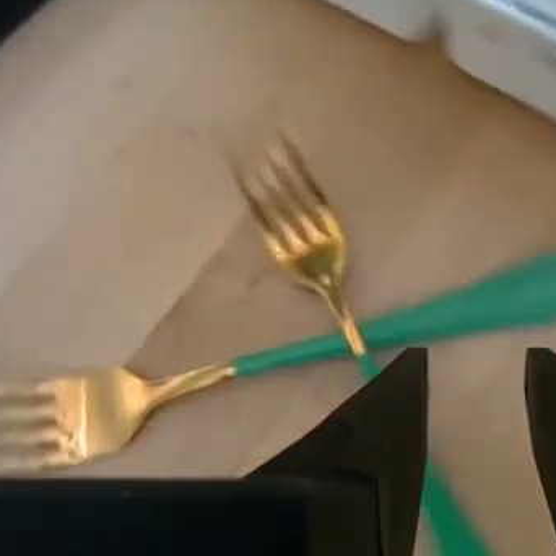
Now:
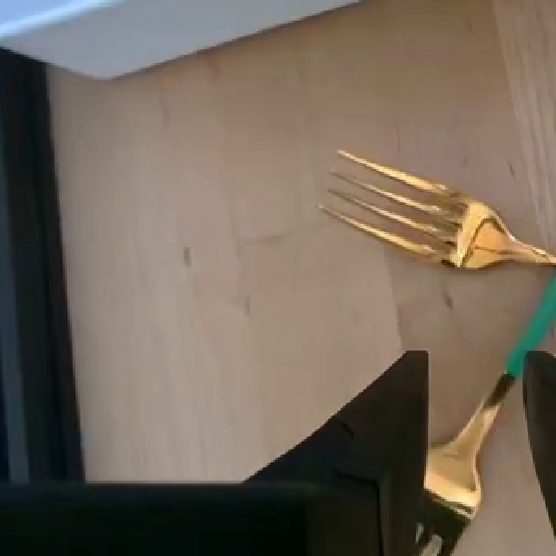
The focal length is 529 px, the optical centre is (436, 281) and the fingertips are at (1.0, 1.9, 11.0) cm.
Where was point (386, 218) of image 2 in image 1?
[262, 182]
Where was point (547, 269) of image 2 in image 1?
[340, 323]
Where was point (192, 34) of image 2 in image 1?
out of view
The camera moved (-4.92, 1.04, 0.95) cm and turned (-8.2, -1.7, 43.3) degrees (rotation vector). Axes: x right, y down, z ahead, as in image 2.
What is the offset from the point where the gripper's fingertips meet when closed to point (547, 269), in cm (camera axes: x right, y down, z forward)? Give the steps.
In image 1: (340, 323)
Lens distortion: small
Without the rotation = (340, 323) rotated by (8.2, 1.7, -43.3) degrees = (383, 302)
Disparity in x = 383 - 547 = -164 px
Pixels from centre = 383 - 436 = -53 px
Depth = (focal length * move right - pixels from centre * move ahead) / disparity = (529 * (-4.92) - (-53) * 0.95) / (-164) = (-2602.68 - (-50.35)) / (-164) = -2552.33 / (-164) = 15.6 cm
Right of the camera = (x - centre x) * depth / focal length = (547 - 436) * 15.6 / 529 = 3.3 cm
Down from the camera = (y - centre y) * depth / focal length = (269 - 281) * 15.6 / 529 = -0.4 cm
Offset = (right, down, depth) - fingertips = (3.3, -0.4, 15.6) - (1.0, 1.9, 11.0) = (2.3, -2.3, 4.6) cm
Between the fingers? no
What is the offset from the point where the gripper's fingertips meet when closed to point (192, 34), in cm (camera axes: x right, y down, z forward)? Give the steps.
In image 1: out of view, so can't triangulate
Depth: about 16.2 cm
Right of the camera = (x - centre x) * depth / focal length = (192 - 436) * 16.2 / 529 = -7.5 cm
Down from the camera = (y - centre y) * depth / focal length = (34 - 281) * 16.2 / 529 = -7.6 cm
Offset = (right, down, depth) - fingertips = (-7.5, -7.6, 16.2) - (1.0, 1.9, 11.0) = (-8.5, -9.5, 5.2) cm
Between the fingers? no
